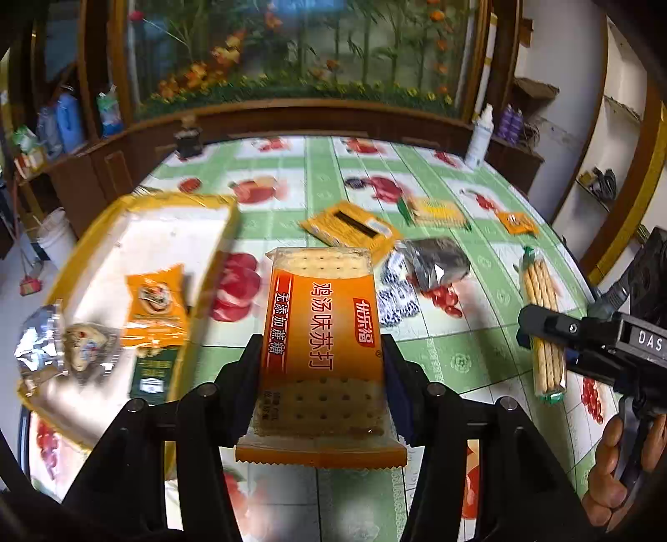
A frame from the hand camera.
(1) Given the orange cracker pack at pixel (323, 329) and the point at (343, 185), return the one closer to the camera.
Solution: The orange cracker pack at pixel (323, 329).
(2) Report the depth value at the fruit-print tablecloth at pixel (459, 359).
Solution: 0.20m.
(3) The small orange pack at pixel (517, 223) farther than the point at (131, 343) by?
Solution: 0.20m.
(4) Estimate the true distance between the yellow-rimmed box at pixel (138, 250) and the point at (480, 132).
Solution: 0.70m.
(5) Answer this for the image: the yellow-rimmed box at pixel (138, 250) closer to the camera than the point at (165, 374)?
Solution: No.
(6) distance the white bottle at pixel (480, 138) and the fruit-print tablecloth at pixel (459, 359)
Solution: 0.54m.
